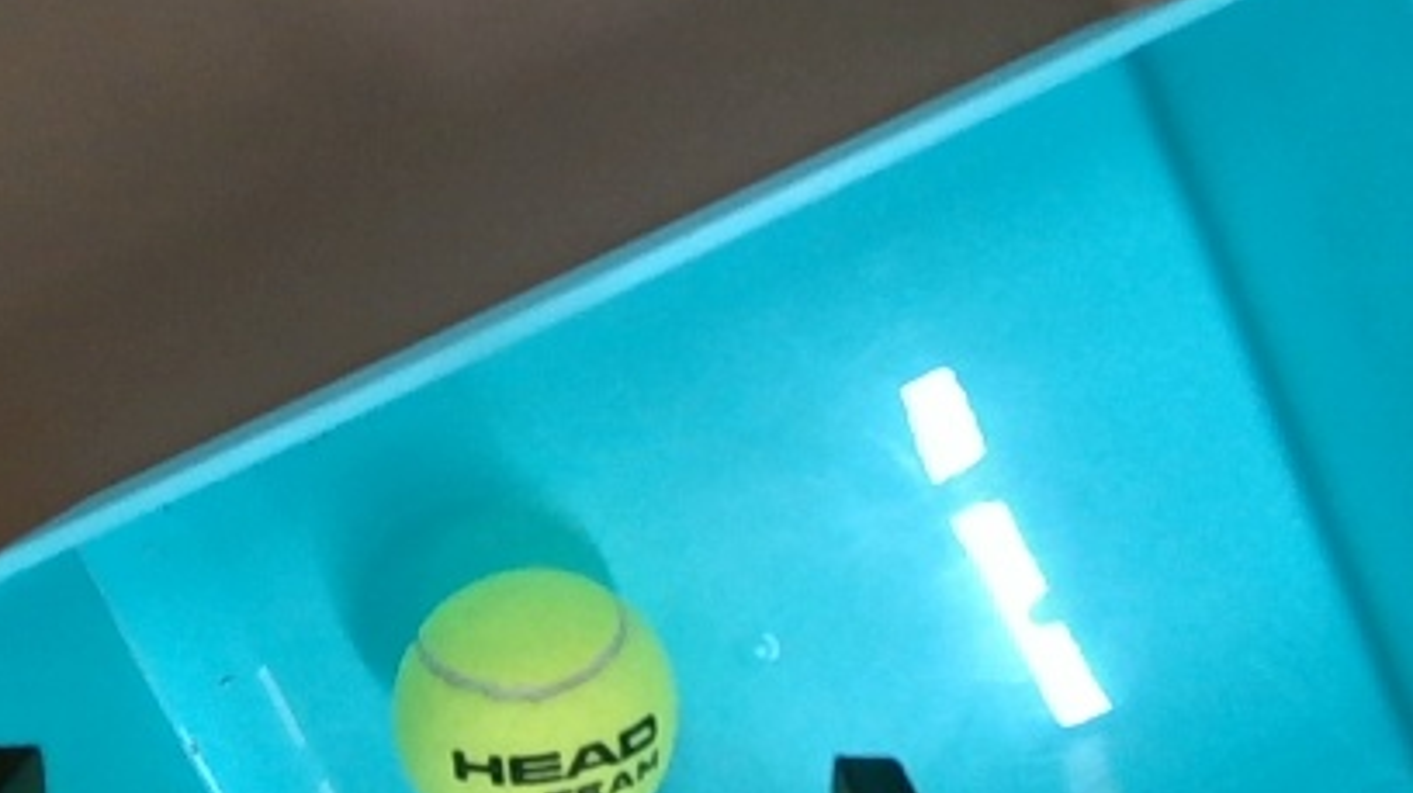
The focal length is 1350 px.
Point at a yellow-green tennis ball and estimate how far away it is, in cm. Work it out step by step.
Location: (535, 701)
Edges: (396, 713), (673, 713)
Apparent span = 673 - 396 = 277 px
Actual span ≈ 6.1 cm
Distance = focal length * actual span / apparent span = 1350 * 6.1 / 277 = 29.7 cm
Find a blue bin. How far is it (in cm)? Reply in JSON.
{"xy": [1120, 451], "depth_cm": 33.6}
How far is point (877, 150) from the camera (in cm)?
22.7
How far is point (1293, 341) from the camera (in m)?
0.33
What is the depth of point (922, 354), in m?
0.33
